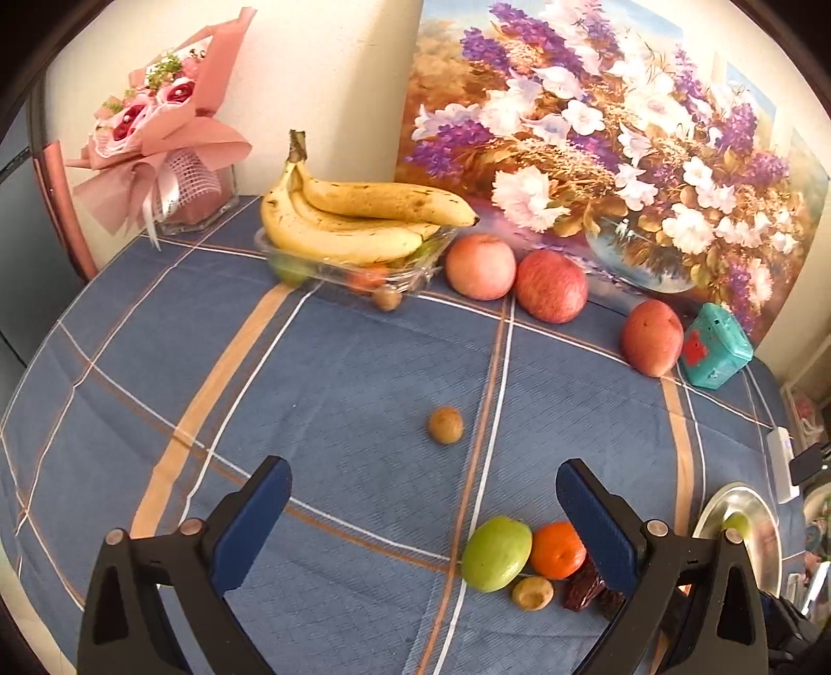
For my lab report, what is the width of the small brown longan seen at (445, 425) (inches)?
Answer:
roughly 1.0 inches
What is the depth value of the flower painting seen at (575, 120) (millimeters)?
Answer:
roughly 221 millimeters
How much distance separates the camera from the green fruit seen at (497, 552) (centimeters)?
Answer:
roughly 15.5 centimeters
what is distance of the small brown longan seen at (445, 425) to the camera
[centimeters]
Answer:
roughly 21.5 centimeters
